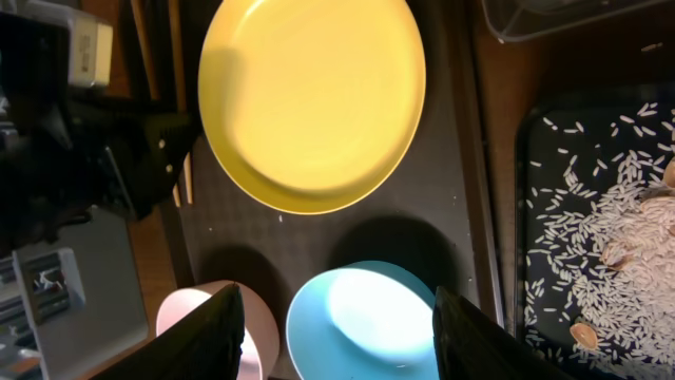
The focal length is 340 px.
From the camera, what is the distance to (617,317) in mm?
206

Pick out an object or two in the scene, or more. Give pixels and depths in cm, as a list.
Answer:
- light blue bowl (368,316): 27.1 cm
- rice (622,243): 19.8 cm

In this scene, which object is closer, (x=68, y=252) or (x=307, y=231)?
(x=307, y=231)

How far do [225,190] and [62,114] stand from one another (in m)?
0.139

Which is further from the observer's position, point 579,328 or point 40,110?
point 579,328

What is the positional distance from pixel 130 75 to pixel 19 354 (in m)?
0.356

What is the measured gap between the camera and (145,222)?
1.202 feet

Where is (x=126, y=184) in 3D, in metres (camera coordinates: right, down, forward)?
(-0.130, -0.003, 0.213)

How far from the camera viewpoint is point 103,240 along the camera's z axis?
36.2 cm

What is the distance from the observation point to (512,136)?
0.214 metres

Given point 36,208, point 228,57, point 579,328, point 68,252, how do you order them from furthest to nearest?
point 68,252 → point 228,57 → point 579,328 → point 36,208

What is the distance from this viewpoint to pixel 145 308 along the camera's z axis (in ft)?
1.290

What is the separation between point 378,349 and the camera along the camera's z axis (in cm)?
27.3

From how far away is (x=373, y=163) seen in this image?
0.249 m

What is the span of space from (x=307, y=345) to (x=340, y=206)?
0.369 ft

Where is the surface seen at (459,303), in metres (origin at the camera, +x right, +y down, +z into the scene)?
(0.030, 0.028, 0.083)

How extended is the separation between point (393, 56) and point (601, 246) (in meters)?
0.174

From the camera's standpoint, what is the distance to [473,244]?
23.4 centimetres
